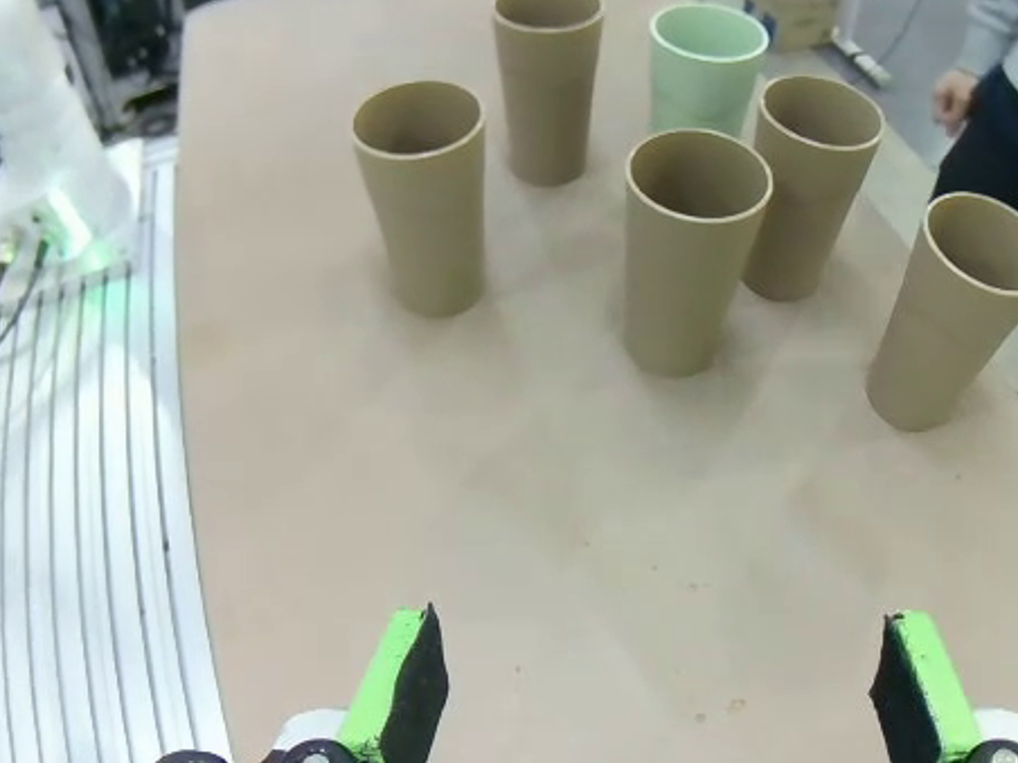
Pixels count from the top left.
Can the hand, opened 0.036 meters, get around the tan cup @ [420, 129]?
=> No
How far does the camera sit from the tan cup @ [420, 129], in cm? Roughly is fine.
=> 54 centimeters
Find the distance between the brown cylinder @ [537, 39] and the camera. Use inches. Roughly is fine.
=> 22 inches
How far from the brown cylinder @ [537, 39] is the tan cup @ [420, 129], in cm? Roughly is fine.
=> 11 centimeters
